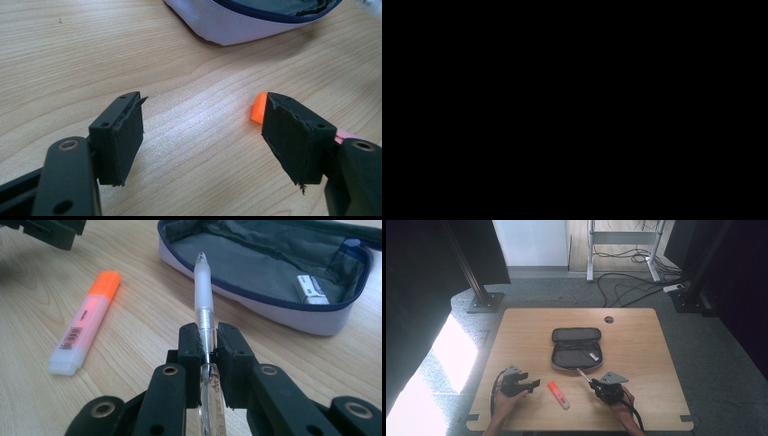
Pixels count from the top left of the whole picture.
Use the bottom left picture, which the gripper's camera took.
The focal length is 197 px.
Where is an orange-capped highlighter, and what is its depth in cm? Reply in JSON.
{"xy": [86, 326], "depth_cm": 17.4}
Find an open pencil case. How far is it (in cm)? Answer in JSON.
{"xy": [270, 260], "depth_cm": 23.5}
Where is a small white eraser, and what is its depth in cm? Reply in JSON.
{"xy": [314, 288], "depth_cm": 18.8}
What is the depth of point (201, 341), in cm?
9.4
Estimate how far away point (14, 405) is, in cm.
14.7
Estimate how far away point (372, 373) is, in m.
0.15
